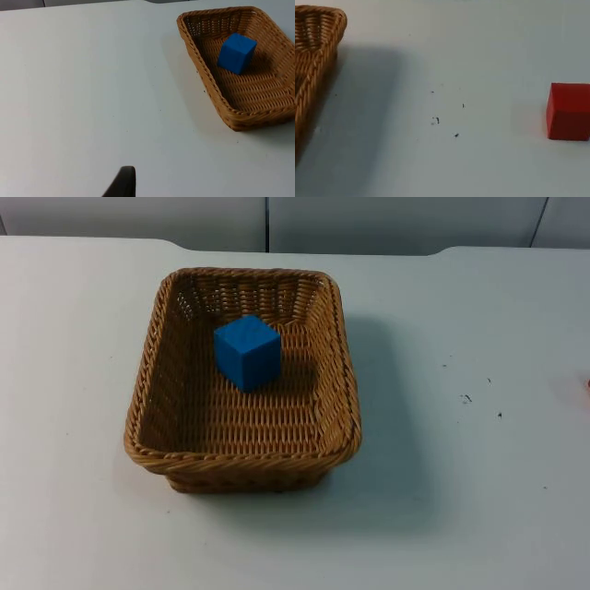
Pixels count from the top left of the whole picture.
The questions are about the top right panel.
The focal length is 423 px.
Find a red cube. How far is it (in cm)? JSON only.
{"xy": [571, 112], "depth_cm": 48.7}
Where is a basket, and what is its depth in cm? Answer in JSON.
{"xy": [312, 92], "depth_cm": 50.3}
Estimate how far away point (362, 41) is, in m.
0.673
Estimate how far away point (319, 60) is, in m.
0.537
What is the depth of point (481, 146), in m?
0.523
